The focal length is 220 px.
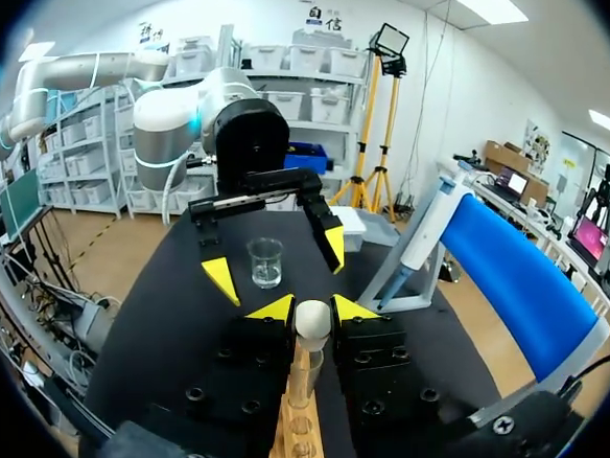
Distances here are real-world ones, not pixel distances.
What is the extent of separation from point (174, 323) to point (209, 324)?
0.222 feet

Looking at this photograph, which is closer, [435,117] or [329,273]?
[329,273]

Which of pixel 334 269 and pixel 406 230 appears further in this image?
pixel 406 230

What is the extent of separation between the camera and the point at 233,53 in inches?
57.75

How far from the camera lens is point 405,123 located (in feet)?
6.73

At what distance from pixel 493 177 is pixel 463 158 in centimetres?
43.6

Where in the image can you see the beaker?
[265,262]

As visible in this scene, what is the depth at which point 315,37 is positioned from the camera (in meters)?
1.56

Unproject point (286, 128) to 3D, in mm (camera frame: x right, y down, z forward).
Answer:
(-17, -88, 178)

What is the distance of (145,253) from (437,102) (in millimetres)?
3371

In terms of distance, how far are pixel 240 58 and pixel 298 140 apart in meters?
1.08

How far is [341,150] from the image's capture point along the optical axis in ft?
7.26

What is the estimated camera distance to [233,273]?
17.84 inches

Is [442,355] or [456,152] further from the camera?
[456,152]

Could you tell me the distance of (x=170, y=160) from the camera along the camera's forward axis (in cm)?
28.4

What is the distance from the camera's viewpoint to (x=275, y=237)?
0.58 m

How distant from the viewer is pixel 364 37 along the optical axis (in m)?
1.56

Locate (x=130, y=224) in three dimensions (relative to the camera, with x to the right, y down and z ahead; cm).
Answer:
(-189.5, -2.2, 183.1)
